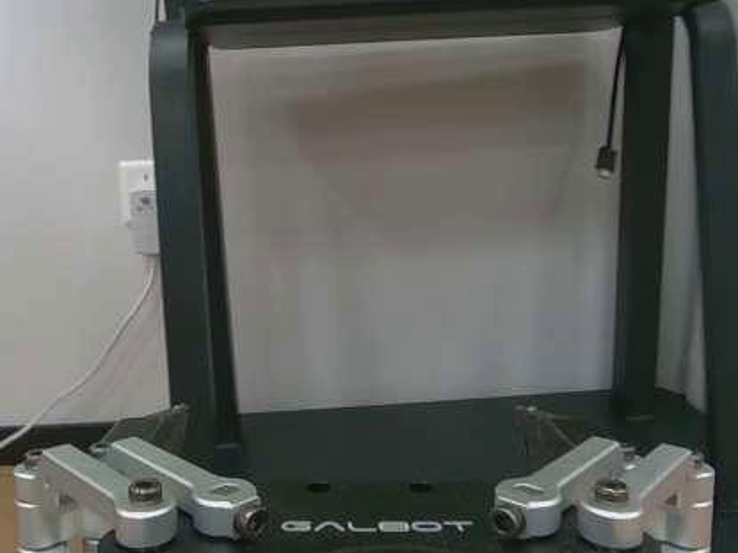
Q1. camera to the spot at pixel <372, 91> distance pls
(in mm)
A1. 895

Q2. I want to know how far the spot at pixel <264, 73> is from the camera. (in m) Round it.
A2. 0.88

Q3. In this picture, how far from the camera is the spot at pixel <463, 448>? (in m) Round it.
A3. 0.84

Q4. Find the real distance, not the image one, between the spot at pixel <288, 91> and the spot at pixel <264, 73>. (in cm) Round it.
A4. 4

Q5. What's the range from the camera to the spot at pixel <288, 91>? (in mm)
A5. 888

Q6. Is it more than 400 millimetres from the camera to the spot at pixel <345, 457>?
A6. yep

